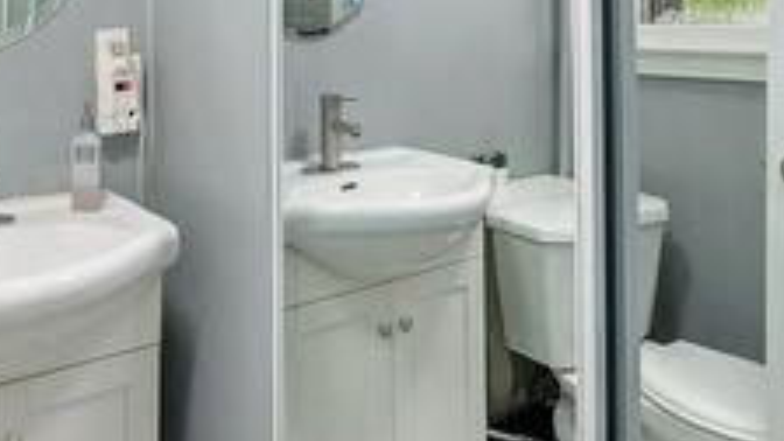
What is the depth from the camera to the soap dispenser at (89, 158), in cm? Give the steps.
Edges: (85, 105), (90, 211)
Real size across the view ≈ 21.2 cm
Size in the image = √((90 - 85)² + (211 - 105)²) = 106 px
Focal length ≈ 830 px
Distance from the camera = focal length · real size / size in the image = 830 · 21.2 / 106 = 166.0 cm
